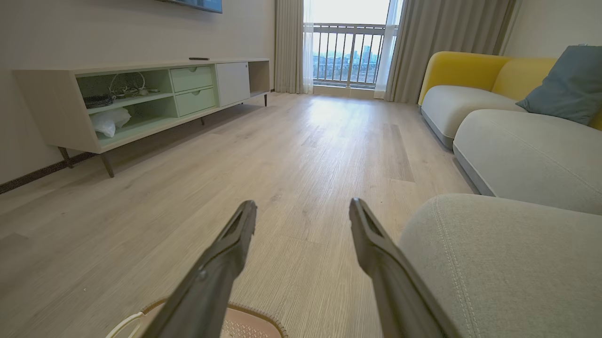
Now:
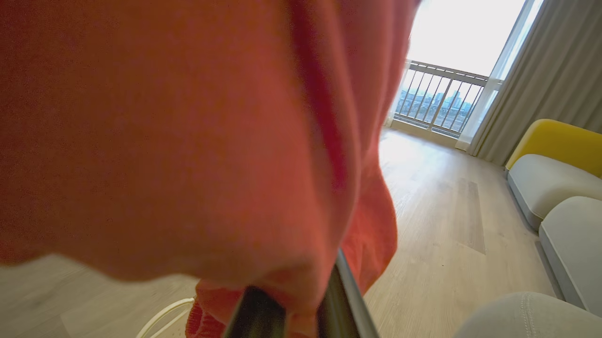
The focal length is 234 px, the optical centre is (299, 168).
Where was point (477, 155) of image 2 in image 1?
[393, 100]
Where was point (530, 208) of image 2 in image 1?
[442, 132]
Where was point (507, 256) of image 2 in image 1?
[432, 176]
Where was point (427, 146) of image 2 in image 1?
[351, 103]
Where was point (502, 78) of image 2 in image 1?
[397, 23]
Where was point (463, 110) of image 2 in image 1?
[371, 61]
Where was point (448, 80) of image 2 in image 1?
[351, 35]
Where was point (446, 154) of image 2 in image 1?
[367, 106]
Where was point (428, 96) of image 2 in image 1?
[338, 55]
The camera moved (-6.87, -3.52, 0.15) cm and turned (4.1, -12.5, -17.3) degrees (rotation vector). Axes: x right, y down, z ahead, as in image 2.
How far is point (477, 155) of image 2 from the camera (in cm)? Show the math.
Same point in image 1: (393, 100)
Lens distortion: small
Without the rotation = (393, 100) rotated by (-4.1, 12.5, 17.3) degrees = (473, 153)
Disparity in x = 473 - 477 = -4 px, too small to triangulate
Depth by eye ≈ 296.0 cm
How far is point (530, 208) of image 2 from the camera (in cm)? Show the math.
Same point in image 1: (442, 132)
Lens distortion: too large to triangulate
Depth by eye ≈ 139.1 cm
